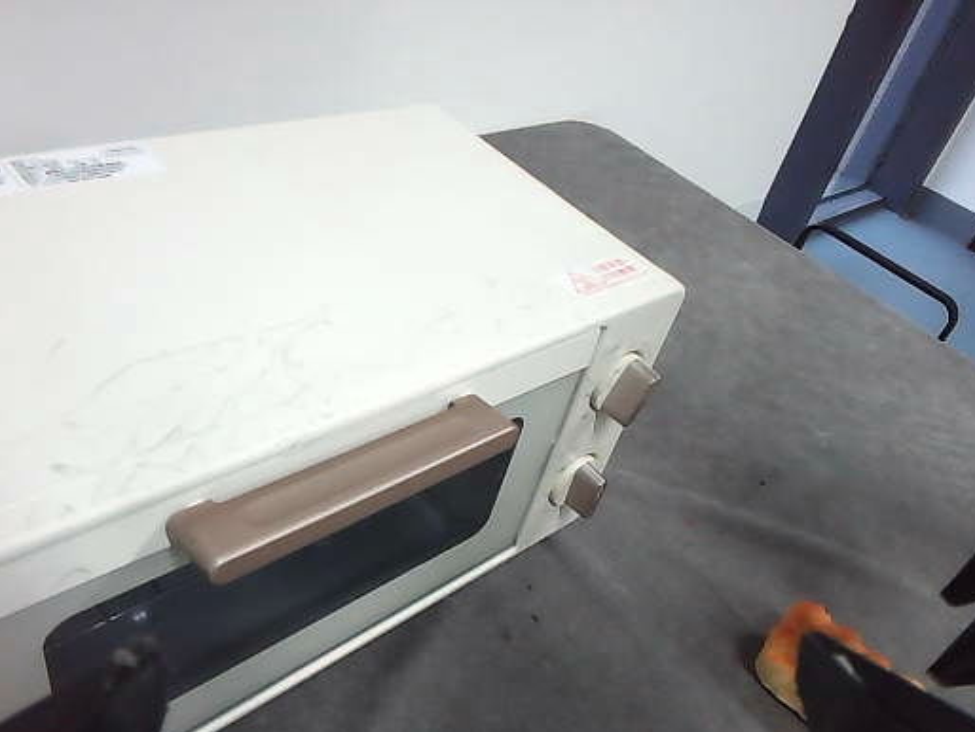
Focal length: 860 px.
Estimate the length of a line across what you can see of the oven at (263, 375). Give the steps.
Real span ≈ 27.9 cm
Edge pixels: (234, 129), (300, 681)
Apparent span = √((300 − 234)² + (681 − 129)²) = 556 px
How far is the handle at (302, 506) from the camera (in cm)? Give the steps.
Real span ≈ 13.2 cm
Edge pixels: (181, 555), (512, 423)
Apparent span = √((512 − 181)² + (555 − 423)²) = 356 px
Depth = focal length × real span ÷ apparent span = 860 × 13.2 ÷ 356 = 31.9 cm
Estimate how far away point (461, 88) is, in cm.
93.9
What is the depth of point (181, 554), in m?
0.290
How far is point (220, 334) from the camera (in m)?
0.318
